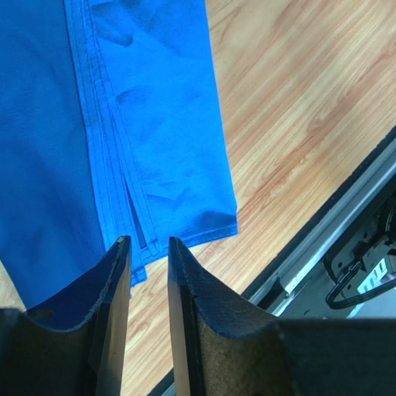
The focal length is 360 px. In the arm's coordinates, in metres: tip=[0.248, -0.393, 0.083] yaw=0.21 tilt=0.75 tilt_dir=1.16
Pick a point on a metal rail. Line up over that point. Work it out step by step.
Metal rail: pixel (373, 165)
Spot straight below the gripper: (94, 204)
Gap right in the picture: about 0.279 m
Gap up in the picture: about -0.001 m
Picture right, in the arm's axes = (cos(yaw), sin(yaw)) = (cos(0.21), sin(0.21)) = (0.978, 0.208)
Picture up, in the arm's axes = (-sin(yaw), cos(yaw)) = (-0.208, 0.978)
Move = gap right * picture right + gap up * picture up = 0.279 * (0.978, 0.208) + (-0.001) * (-0.208, 0.978) = (0.273, 0.057) m
New position = tip + move = (0.248, -0.393) + (0.273, 0.057) = (0.521, -0.336) m
Distance to move = sqrt(0.273^2 + 0.057^2) = 0.279 m
Lined up to begin with (within 0.02 m)? 0.279 >= 0.02, so no
